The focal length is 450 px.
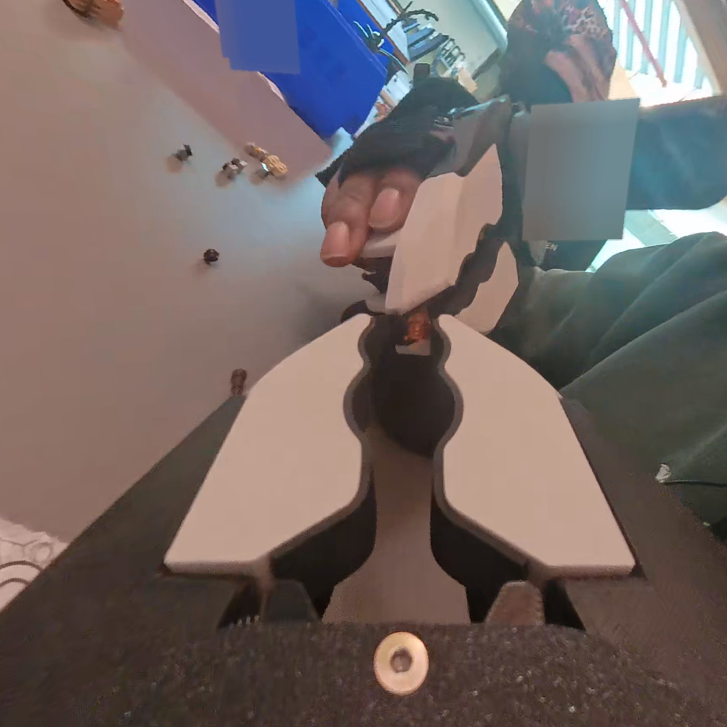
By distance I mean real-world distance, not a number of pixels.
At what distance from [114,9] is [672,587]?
42.6 cm

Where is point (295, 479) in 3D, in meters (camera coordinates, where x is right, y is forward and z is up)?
(-0.010, 0.077, -0.019)

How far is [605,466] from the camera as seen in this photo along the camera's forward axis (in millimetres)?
75

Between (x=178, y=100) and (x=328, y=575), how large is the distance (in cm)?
36.6

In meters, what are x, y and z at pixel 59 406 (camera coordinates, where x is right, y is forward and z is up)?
(-0.095, 0.157, -0.013)

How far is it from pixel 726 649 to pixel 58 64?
35.3 cm

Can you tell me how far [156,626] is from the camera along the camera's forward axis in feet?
0.195

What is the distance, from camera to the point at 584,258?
0.776 metres

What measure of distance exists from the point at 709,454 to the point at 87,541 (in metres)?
0.264

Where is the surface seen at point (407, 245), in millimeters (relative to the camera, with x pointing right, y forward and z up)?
(16, 141, 38)

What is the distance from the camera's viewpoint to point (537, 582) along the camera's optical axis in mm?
60

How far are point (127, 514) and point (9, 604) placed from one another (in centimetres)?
6.3

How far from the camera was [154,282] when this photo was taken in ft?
0.709

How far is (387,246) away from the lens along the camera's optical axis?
16.0 centimetres

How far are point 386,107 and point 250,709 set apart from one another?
134.0 cm

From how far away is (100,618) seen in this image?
0.199 feet

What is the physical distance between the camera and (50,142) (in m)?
0.221

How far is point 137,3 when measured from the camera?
383 millimetres
